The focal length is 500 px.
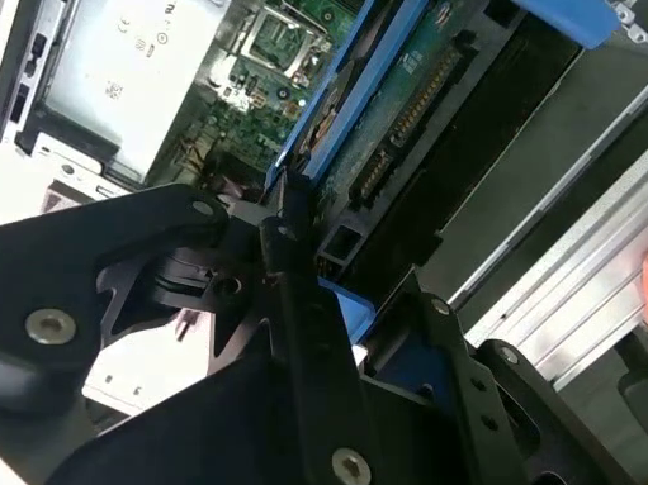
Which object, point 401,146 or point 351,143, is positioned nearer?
point 401,146

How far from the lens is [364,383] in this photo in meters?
0.09

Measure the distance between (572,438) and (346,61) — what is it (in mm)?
141

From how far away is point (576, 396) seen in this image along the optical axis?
72.82 inches

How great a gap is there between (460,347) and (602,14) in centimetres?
7.3

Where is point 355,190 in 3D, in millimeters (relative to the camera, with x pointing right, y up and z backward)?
(8, 13, -124)

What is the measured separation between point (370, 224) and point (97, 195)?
0.27 metres

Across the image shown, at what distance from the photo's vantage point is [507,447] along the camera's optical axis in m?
0.09

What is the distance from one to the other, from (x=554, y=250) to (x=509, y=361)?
0.48 meters

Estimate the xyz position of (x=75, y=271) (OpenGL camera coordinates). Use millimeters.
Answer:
(-40, -5, -79)

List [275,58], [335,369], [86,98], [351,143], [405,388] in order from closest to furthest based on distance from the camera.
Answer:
1. [335,369]
2. [405,388]
3. [351,143]
4. [86,98]
5. [275,58]

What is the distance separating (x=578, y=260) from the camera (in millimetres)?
556

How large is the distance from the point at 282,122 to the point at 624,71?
270 mm

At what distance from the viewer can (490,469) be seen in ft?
0.26

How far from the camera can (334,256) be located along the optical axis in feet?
0.42

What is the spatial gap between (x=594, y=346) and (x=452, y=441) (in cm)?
62.0

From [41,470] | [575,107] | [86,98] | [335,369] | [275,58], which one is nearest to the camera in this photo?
[41,470]

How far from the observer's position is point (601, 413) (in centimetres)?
190.5

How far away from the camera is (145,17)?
0.955 feet

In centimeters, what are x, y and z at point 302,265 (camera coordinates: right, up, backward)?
(-0.5, -0.5, -10.9)

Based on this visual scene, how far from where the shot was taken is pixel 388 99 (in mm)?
128

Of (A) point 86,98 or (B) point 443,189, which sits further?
(A) point 86,98

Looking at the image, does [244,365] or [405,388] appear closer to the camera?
[244,365]
